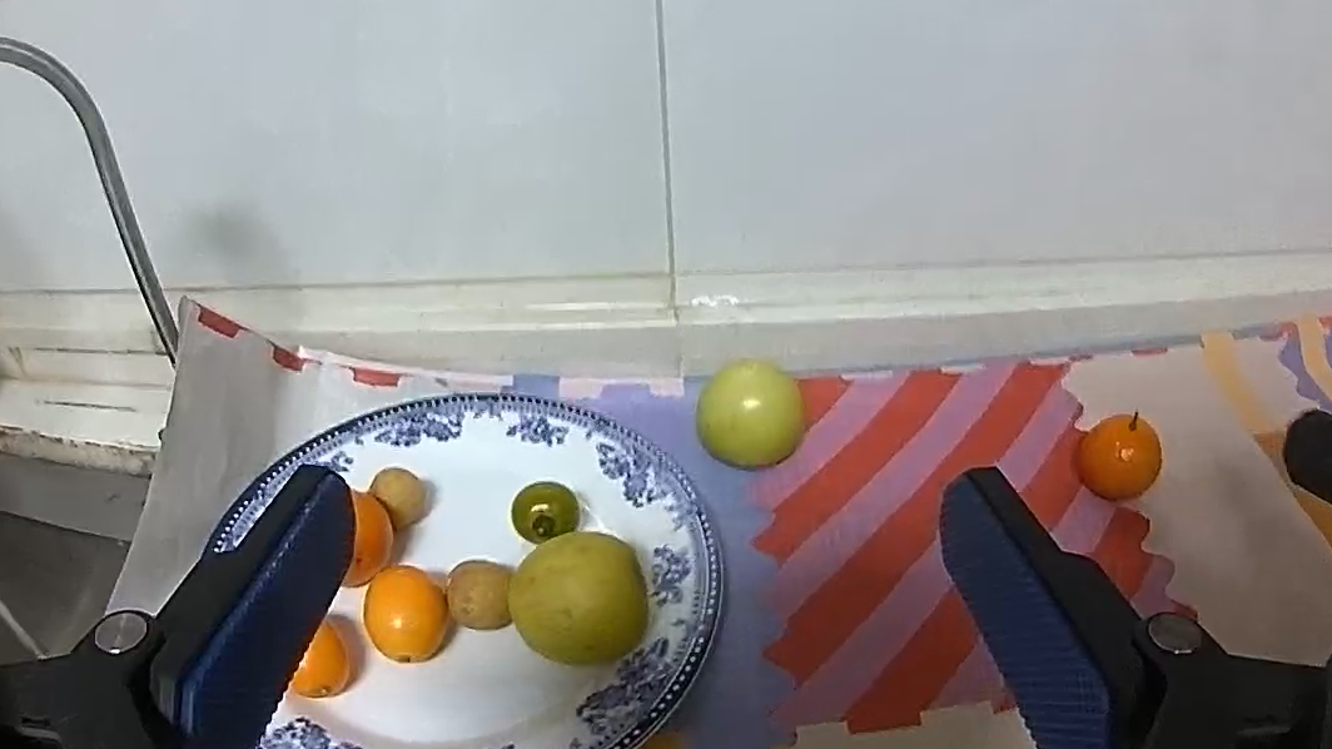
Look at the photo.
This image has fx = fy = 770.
### Which way must the green apple move to reach the lone orange located at (1117, 457), left or right?
right

### in this photo, which way does the curved tap have to slide to end up at the large yellow-green pear: right or left?
right

### Is the curved tap positioned on the right or on the left of the blue-and-white plate located at (656, 537), as seen in the image?
left

### In the image, to move the curved tap to the large yellow-green pear, is the direction down or up?
down

### Image-space vertical direction needed to move the green apple onto the blue-and-white plate located at (656, 537): up or down?
down

### On screen, must the large yellow-green pear move down or up to reach the lone orange located at (1117, 457)?
up

### Estimate the width of the green apple: is it above 8 cm? (Y/N)
N.

